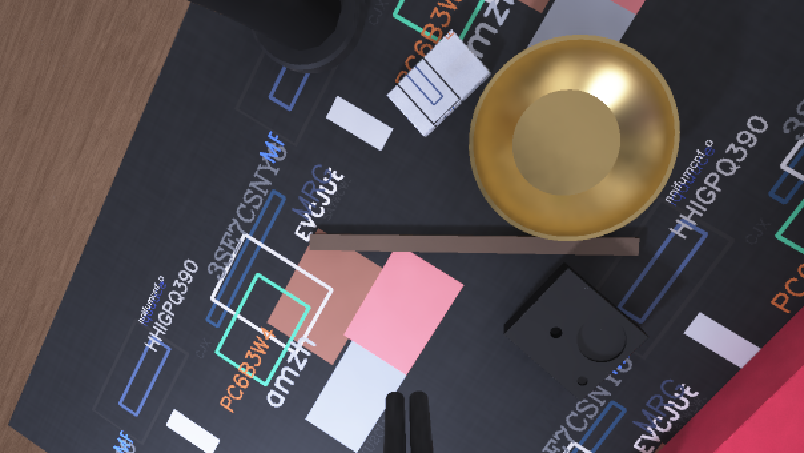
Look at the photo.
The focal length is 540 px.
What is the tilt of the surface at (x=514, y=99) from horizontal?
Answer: 42°.
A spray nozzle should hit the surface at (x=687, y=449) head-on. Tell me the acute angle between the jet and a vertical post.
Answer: 90°.
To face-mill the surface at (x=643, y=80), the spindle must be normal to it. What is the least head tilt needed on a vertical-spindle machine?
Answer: 54°.
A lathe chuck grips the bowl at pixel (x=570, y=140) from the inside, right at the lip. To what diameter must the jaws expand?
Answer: 0.13 meters.
